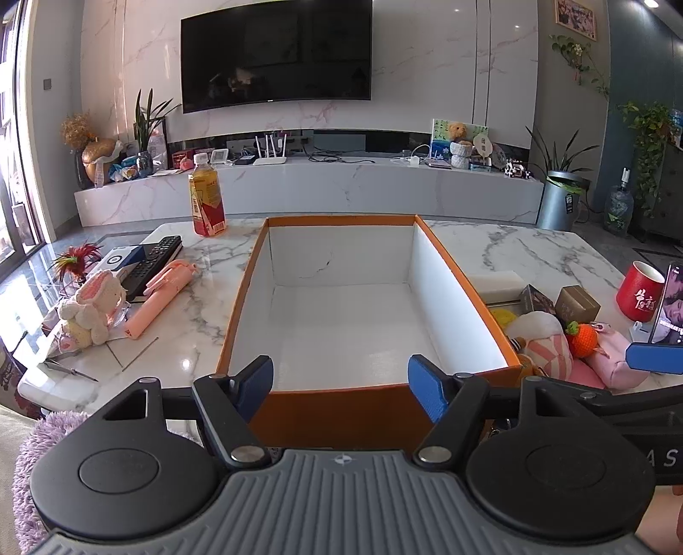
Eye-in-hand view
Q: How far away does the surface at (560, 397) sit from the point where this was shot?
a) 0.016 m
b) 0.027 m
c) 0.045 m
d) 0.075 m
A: d)
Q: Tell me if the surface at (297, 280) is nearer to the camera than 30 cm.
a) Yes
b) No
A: b)
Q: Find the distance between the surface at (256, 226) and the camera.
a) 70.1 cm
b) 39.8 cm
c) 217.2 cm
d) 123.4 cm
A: a)
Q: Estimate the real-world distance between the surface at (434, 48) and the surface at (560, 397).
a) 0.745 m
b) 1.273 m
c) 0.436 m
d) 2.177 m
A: d)
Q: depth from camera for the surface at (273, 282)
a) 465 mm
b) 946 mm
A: a)
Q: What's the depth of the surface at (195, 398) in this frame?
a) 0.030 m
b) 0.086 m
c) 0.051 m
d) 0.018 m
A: b)
